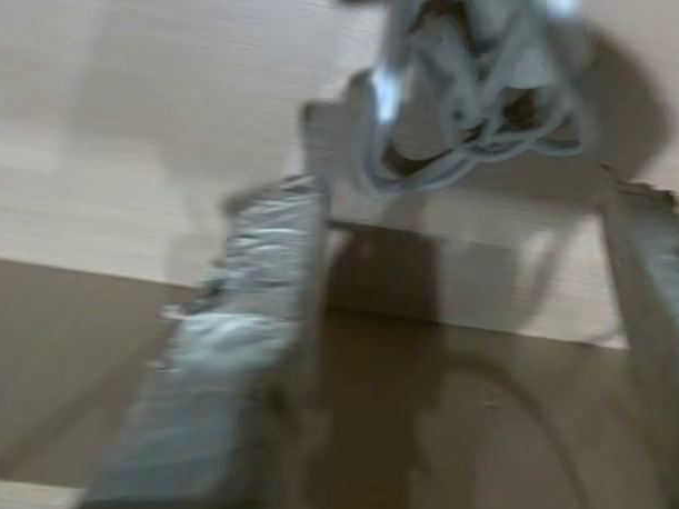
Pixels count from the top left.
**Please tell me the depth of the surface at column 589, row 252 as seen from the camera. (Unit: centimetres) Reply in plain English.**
Roughly 29.0 centimetres.

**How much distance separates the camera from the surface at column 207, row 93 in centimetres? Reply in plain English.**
I'd say 27.5 centimetres.

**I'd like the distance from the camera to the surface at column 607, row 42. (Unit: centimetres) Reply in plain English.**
24.6 centimetres.

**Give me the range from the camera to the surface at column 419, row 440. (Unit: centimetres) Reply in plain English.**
About 25.7 centimetres from the camera.

